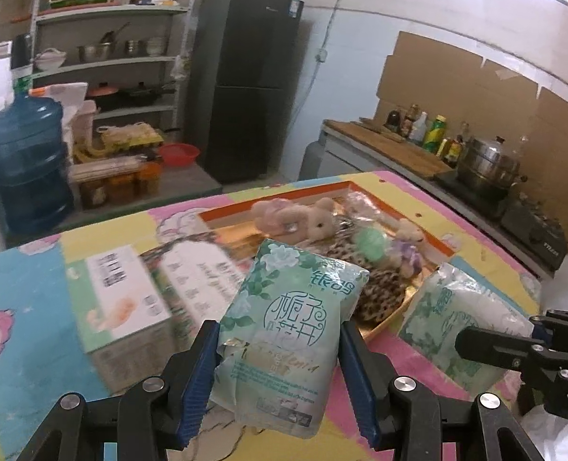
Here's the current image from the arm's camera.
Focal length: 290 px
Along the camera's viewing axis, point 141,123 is 1.43 m out.
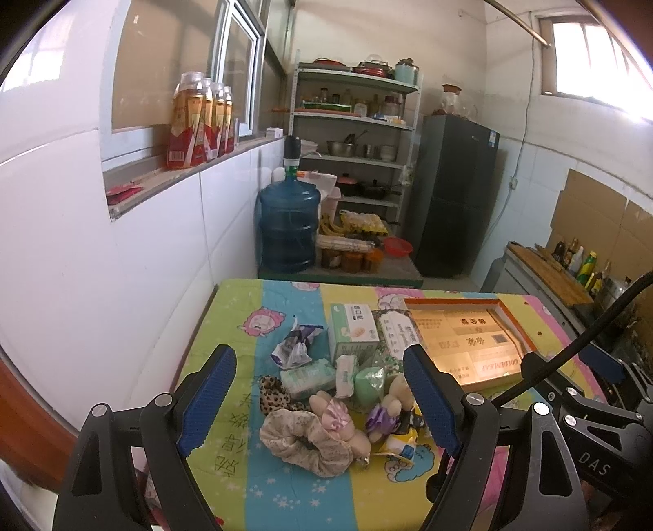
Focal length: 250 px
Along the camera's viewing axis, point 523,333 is 0.44 m out.
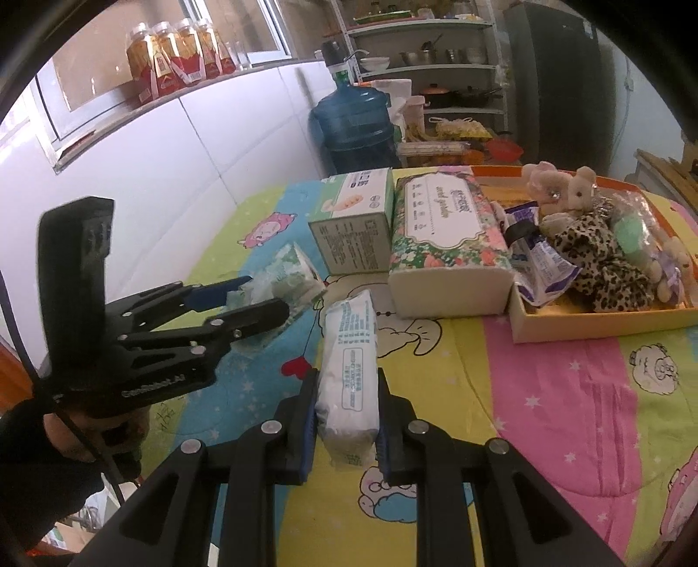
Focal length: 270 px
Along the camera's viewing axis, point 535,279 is 0.17 m out.
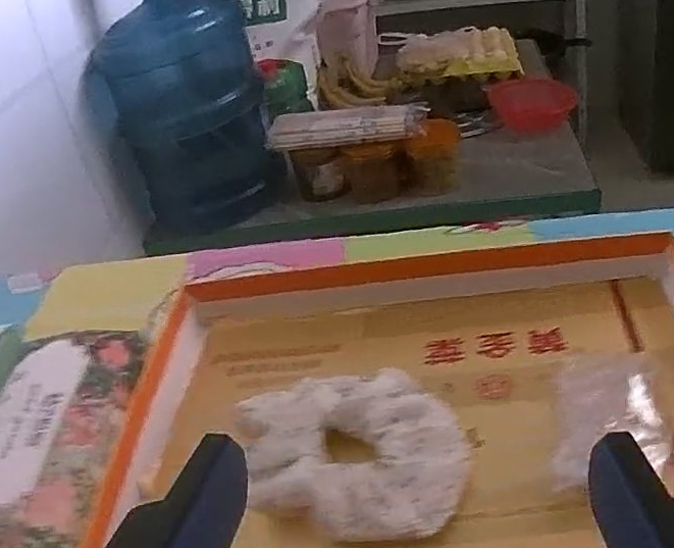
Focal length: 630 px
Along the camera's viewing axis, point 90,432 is 0.28 m out.
